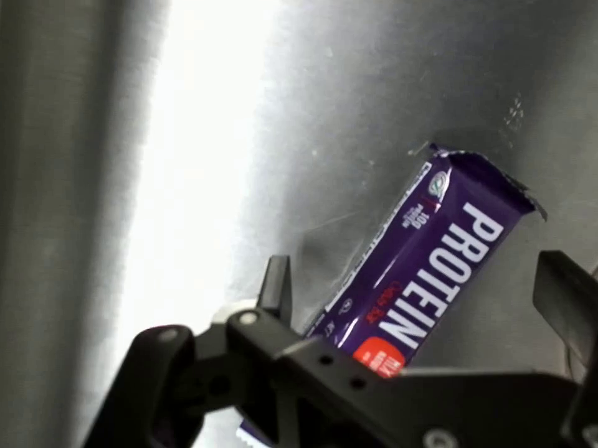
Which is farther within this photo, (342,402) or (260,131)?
(260,131)

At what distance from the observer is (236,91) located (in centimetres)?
17.3

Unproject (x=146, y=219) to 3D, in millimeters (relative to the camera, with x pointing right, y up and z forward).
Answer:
(-60, 2, 183)

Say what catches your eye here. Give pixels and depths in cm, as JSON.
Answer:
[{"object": "sink wall", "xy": [49, 186], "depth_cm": 17.1}, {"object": "lunch bar", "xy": [423, 261], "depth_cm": 16.2}]

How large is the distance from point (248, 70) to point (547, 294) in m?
0.13

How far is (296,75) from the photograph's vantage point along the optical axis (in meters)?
0.17

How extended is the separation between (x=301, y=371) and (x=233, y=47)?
0.13m

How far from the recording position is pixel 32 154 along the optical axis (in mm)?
164

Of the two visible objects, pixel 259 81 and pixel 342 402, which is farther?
pixel 259 81

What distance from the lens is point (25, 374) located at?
183 mm

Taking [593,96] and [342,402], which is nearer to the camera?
[342,402]

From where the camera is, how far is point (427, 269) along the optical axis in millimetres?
163

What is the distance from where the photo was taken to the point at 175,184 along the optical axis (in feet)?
0.59

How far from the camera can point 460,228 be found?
0.527 feet

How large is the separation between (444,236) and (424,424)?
9.9cm

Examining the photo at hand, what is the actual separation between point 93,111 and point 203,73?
0.139 feet

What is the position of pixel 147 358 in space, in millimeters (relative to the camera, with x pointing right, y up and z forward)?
(-33, -29, 102)

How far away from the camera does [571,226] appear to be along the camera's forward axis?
0.18 m
